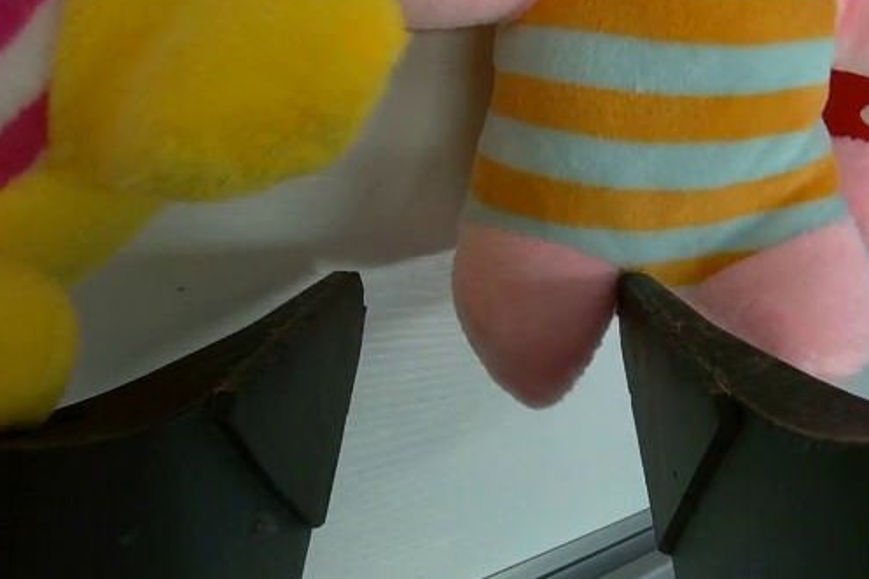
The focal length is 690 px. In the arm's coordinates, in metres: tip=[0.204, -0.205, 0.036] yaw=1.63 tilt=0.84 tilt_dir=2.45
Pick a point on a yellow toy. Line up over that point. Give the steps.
Yellow toy: pixel (168, 39)
Where the gripper would land: (490, 285)
Error right in the picture: about -0.065 m
Error up in the picture: about 0.057 m
Picture right, in the arm's axes = (cos(yaw), sin(yaw)) = (cos(1.63), sin(1.63)) = (-0.059, 0.998)
Picture up, in the arm's axes = (-sin(yaw), cos(yaw)) = (-0.998, -0.059)
Move = error right * picture right + error up * picture up = -0.065 * (-0.059, 0.998) + 0.057 * (-0.998, -0.059) = (-0.053, -0.068) m
Target = tip + move = (0.204, -0.205) + (-0.053, -0.068) = (0.151, -0.273) m
Length of the move = sqrt((-0.053)^2 + (-0.068)^2) = 0.086 m
Already lined up (within 0.02 m)? 0.086 >= 0.02, so no
